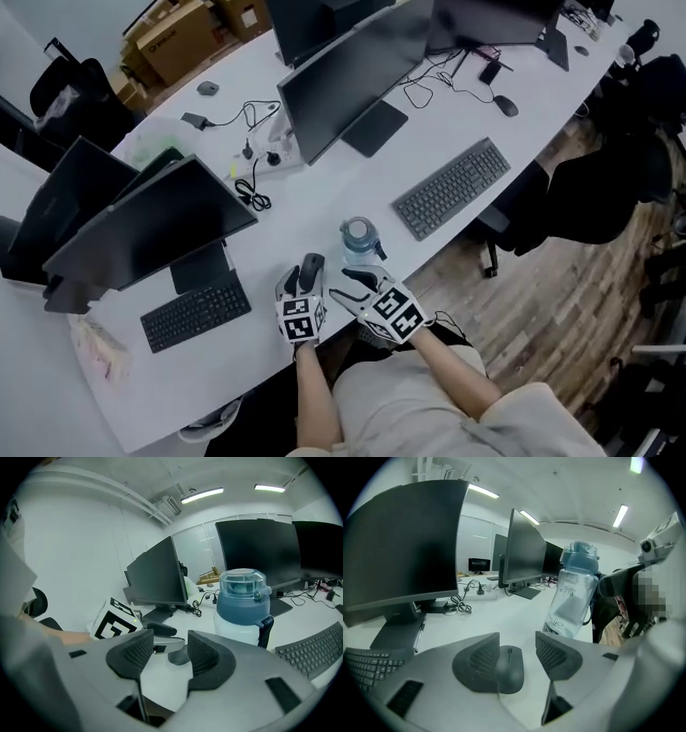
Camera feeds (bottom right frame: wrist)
- the spot at [564, 552] observed depth: 0.131 metres
- depth reading for the spot at [567, 608]: 0.135 metres
- 3D dist the spot at [567, 608] to the spot at [488, 527]: 3.236 metres
- further back: the spot at [561, 540] or the spot at [565, 617]: The spot at [561, 540]
- distance from camera to the spot at [495, 521]: 2.268 metres
